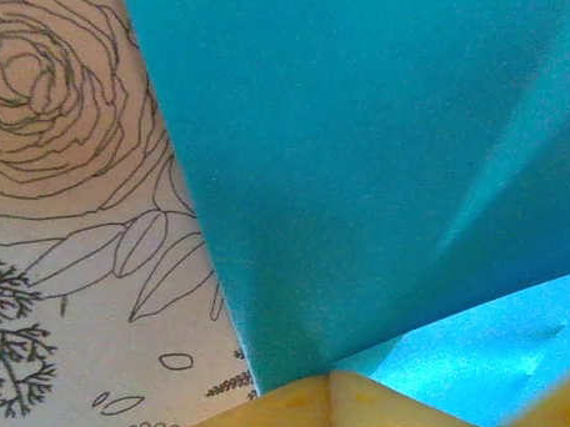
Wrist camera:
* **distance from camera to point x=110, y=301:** 0.072 meters
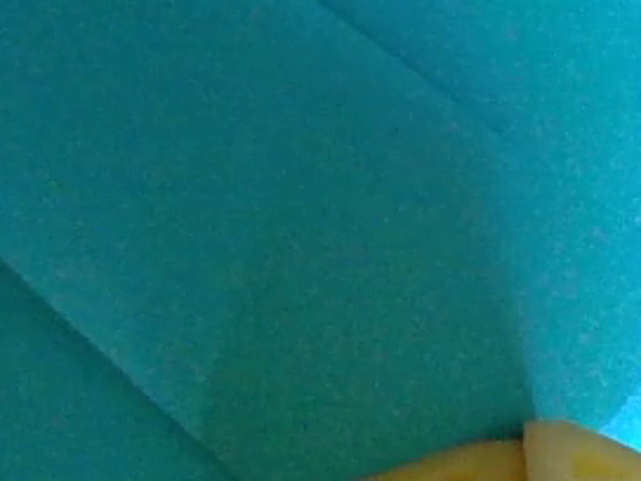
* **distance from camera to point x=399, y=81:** 0.068 meters
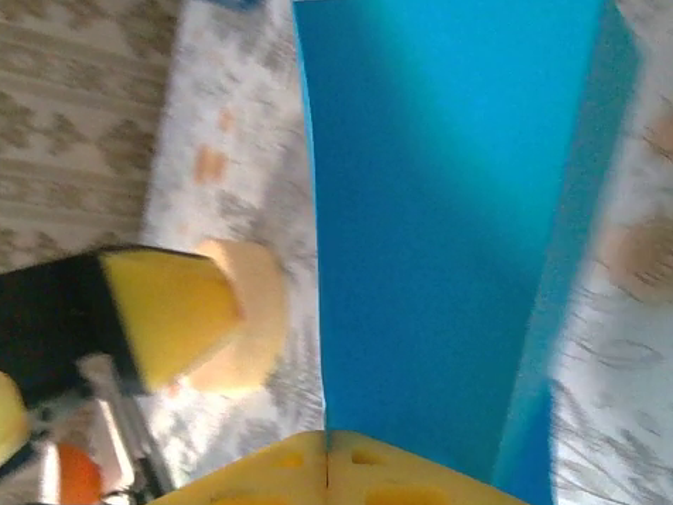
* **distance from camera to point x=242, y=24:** 0.447 meters
